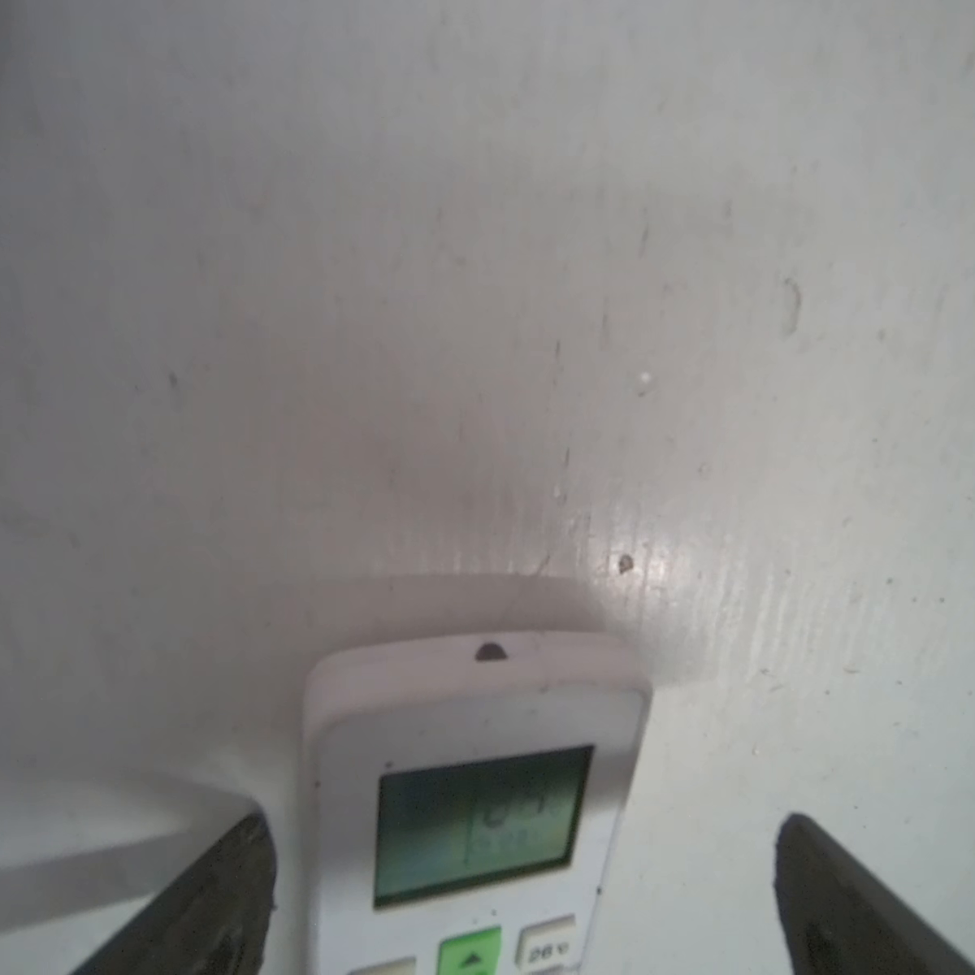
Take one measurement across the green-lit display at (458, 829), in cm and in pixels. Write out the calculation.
Actual size ≈ 3.4 cm
Endpoints: (377, 841), (578, 812)
Size in pixels = √((578 - 377)² + (841 - 812)²) = 203 px
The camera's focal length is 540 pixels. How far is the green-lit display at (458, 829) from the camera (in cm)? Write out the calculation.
Distance from the camera = focal length · actual size / size in pixels = 540 · 3.4 / 203 = 9.0 cm
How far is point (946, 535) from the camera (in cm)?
12.4
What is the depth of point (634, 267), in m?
0.079
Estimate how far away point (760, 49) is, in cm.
7.3
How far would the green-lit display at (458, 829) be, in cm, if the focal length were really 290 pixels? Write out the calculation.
Distance from the camera = focal length · actual size / size in pixels = 290 · 3.4 / 203 = 4.9 cm
